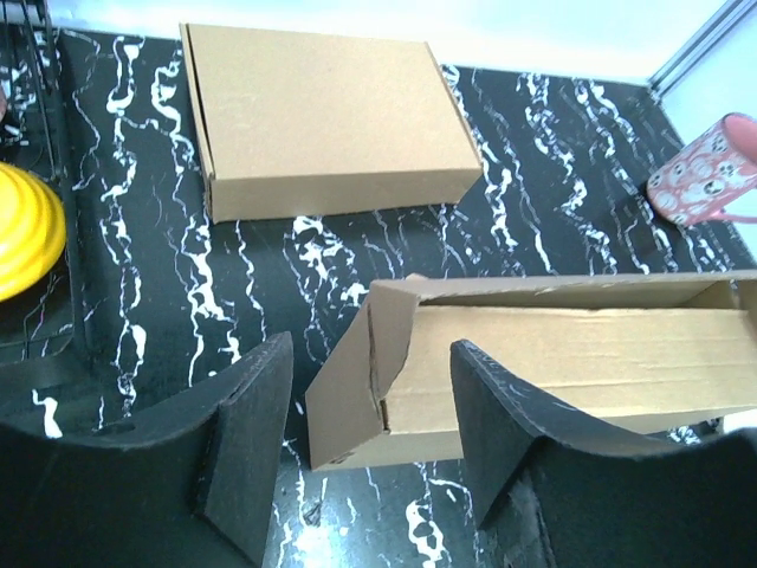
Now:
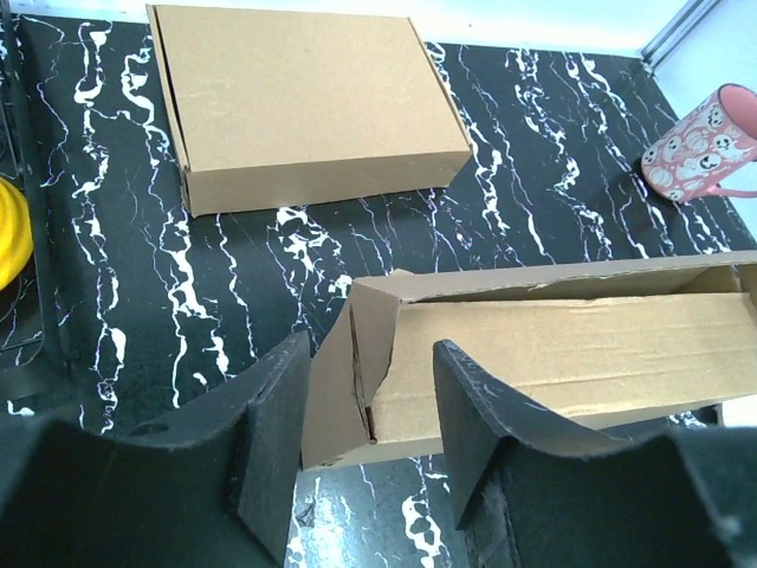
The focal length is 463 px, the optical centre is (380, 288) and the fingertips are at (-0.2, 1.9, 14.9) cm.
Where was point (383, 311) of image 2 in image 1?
[401, 309]
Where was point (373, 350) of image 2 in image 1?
[389, 346]
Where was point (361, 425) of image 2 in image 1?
[375, 416]
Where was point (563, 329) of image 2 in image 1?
[568, 336]
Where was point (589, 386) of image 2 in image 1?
[591, 391]
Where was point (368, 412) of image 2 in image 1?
[383, 404]
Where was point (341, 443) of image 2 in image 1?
[354, 435]
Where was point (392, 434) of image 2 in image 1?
[404, 426]
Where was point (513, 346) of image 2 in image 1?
[520, 350]
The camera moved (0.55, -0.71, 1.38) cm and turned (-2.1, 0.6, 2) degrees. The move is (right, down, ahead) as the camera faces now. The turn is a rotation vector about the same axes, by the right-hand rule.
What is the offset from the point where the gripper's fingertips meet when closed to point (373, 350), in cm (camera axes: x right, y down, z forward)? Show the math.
In image 1: (389, 346)
Lens distortion: small
Without the rotation = (389, 346) rotated by (2.1, -0.6, -2) degrees = (386, 329)
Disparity in y = 329 − 350 = -21 px
Pixels from centre = 329 − 288 = 41 px
Depth = (focal length × move down − pixels from centre × move ahead) ÷ disparity = (463 × (-0.71) − 41 × 1.38) ÷ (-21) = (-328.73 − 56.58) ÷ (-21) = -385.31 ÷ (-21) = 18.3 cm
Right of the camera = (x − centre x) × depth ÷ focal length = (373 − 380) × 18.3 ÷ 463 = -0.3 cm
Down from the camera = (y − centre y) × depth ÷ focal length = (350 − 288) × 18.3 ÷ 463 = 2.5 cm
Offset = (right, down, depth) − fingertips = (-0.3, 2.5, 18.3) − (-0.2, 1.9, 14.9) = (-0.1, 0.6, 3.4) cm
Is that point where the fingertips would close? no
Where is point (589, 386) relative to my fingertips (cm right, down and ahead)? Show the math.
In image 1: (591, 391)
Lens distortion: small
Without the rotation = (591, 391) rotated by (2.1, -0.6, -2) degrees = (587, 366)
Disparity in y = 366 − 386 = -20 px
Pixels from centre = 366 − 288 = 78 px
Depth = (focal length × move down − pixels from centre × move ahead) ÷ disparity = (463 × (-0.71) − 78 × 1.38) ÷ (-20) = (-328.73 − 107.64) ÷ (-20) = -436.37 ÷ (-20) = 21.8 cm
Right of the camera = (x − centre x) × depth ÷ focal length = (589 − 380) × 21.8 ÷ 463 = 9.8 cm
Down from the camera = (y − centre y) × depth ÷ focal length = (386 − 288) × 21.8 ÷ 463 = 4.6 cm
Offset = (right, down, depth) − fingertips = (9.8, 4.6, 21.8) − (-0.2, 1.9, 14.9) = (10.0, 2.7, 6.9) cm
Is that point where the fingertips would close? no
